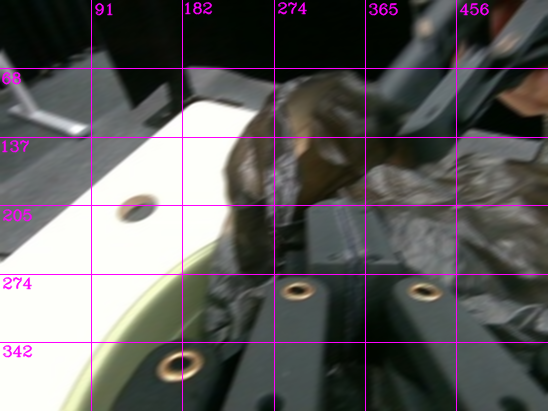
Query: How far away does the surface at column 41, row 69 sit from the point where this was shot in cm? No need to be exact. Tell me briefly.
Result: 225 cm from the camera.
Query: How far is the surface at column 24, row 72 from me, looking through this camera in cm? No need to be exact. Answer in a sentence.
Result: That's 217 cm.
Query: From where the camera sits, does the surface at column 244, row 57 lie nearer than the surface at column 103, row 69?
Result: Yep
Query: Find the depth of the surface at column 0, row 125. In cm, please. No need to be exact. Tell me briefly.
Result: Looks like 191 cm.
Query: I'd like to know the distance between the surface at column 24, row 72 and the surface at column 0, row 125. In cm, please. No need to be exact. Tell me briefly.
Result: Estimated: 44 cm.
